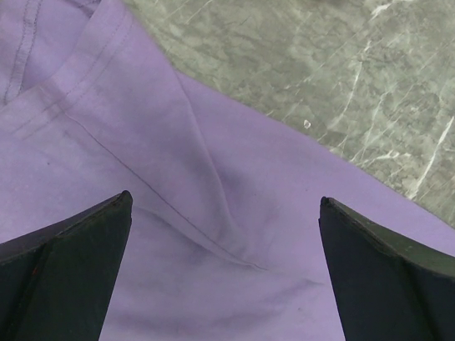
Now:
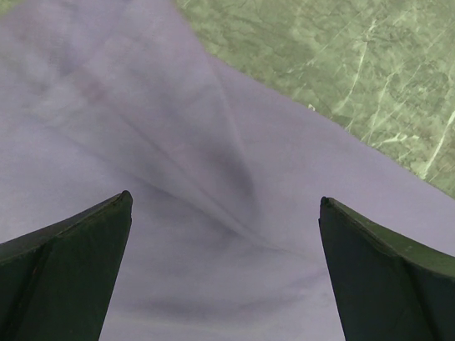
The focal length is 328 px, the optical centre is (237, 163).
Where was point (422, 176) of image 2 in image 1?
[412, 193]
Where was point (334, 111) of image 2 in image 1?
[329, 127]
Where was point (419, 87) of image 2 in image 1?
[411, 107]
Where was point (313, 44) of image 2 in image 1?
[310, 62]
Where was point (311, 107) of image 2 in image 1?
[307, 123]
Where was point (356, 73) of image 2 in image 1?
[351, 91]
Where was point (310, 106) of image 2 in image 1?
[305, 121]
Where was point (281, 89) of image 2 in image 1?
[278, 104]
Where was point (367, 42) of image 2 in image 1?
[362, 61]
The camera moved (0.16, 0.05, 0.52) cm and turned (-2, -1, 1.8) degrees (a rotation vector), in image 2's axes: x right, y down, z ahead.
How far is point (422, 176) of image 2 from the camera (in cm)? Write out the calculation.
Same point in image 1: (412, 193)
Lens distortion: small
With the camera's turn undone = (412, 193) rotated by (2, 1, -1.8) degrees = (420, 176)
Shift in x = 420 - 422 = -2 px, too small to triangulate
Depth by eye ≈ 32.1 cm
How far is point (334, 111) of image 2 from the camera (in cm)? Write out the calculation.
Same point in image 1: (329, 127)
Lens distortion: small
With the camera's turn undone = (329, 127) rotated by (2, 1, -1.8) degrees = (334, 112)
Shift in y = 112 - 111 = 1 px, too small to triangulate
Depth by eye ≈ 27.4 cm
